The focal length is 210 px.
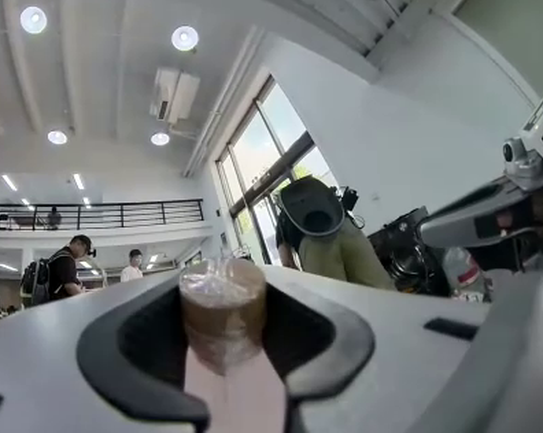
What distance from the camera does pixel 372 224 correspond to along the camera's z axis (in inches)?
105.43

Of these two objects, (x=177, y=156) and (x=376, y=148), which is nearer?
(x=376, y=148)

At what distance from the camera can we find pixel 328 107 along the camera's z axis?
2820mm

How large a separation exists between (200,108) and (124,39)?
2980 millimetres

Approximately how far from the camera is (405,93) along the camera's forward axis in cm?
202.6

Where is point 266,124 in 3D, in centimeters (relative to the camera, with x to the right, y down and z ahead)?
(-5.0, -205.6, 435.5)

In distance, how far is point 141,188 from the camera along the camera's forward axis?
5.73 meters

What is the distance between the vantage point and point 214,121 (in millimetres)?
5063

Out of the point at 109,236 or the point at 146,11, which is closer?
the point at 146,11

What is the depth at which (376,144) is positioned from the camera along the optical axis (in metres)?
2.45

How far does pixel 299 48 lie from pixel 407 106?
2.14m

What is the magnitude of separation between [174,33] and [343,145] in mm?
3605

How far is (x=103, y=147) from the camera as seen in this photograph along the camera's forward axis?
4.98m

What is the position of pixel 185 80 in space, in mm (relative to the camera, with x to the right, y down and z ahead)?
(-1913, -3172, 3847)

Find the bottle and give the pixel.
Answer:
(224,321)

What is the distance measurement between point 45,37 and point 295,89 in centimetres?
555.7

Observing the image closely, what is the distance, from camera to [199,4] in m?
0.80

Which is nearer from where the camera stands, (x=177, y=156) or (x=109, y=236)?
(x=109, y=236)
